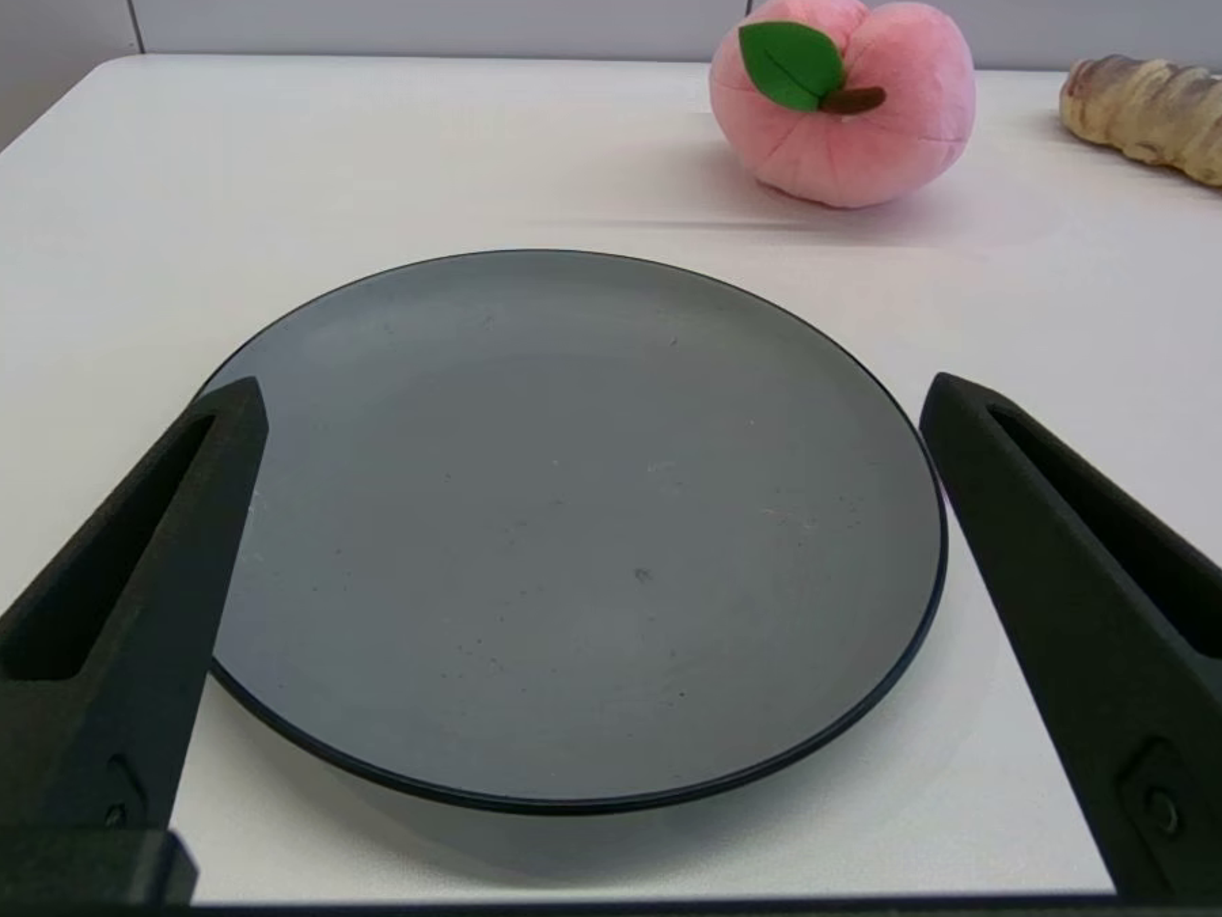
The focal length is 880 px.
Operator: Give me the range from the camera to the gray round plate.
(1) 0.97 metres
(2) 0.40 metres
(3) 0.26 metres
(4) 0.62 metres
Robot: 3
